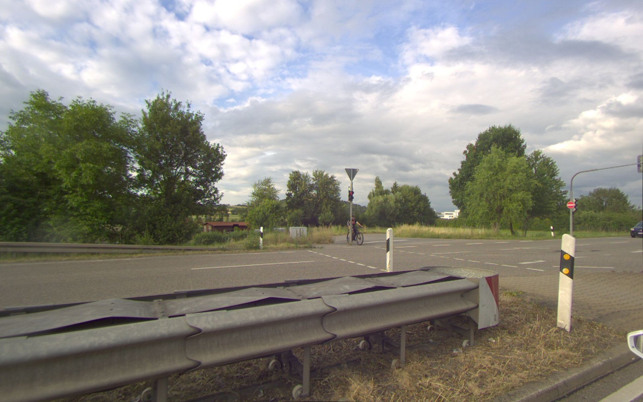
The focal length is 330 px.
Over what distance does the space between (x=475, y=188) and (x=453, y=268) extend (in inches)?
1090

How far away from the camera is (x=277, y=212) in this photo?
48.4 meters

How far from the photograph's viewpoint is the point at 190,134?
15.3m

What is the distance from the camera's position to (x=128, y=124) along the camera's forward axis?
587 inches

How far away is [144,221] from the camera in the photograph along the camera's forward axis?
15.7 metres

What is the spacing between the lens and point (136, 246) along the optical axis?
12.6 meters

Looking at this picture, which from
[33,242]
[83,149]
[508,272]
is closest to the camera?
[508,272]

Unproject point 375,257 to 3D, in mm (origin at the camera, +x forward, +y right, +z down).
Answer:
(11478, 1785, 1801)

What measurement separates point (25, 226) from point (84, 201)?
2180 mm

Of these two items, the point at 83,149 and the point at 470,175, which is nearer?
the point at 83,149

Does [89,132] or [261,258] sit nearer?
[261,258]

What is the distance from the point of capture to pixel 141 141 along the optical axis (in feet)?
50.1

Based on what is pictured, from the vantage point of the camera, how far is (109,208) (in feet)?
49.6

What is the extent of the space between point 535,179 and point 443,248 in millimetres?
26183

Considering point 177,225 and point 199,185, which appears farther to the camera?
point 199,185

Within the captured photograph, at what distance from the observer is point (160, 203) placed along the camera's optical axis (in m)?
17.0

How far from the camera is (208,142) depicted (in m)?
16.1

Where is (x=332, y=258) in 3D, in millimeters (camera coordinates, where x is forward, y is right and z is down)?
(11113, 292, 1774)

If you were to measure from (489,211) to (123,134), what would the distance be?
31.5 metres

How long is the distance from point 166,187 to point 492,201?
29553 mm

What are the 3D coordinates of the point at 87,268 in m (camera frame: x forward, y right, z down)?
(9.00, -6.44, 1.69)

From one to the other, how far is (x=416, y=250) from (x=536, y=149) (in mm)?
29988

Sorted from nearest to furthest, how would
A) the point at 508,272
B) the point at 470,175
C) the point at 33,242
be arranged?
the point at 508,272, the point at 33,242, the point at 470,175
